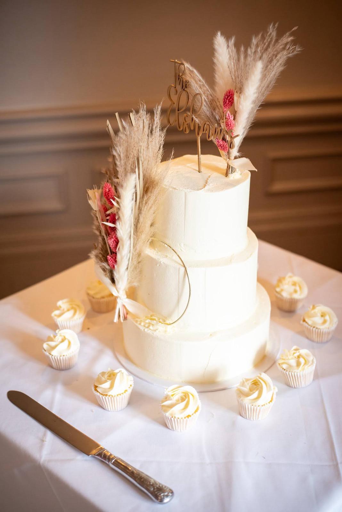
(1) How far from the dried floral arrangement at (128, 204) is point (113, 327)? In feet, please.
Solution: 1.1
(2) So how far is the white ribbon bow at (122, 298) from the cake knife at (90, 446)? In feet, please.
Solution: 0.8
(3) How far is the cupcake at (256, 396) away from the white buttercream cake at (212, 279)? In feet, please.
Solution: 0.6
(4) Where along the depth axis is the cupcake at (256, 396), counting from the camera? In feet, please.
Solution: 3.8
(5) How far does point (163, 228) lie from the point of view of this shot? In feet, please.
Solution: 4.0
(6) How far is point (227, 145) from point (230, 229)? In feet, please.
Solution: 0.4
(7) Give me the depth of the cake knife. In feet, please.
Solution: 3.7
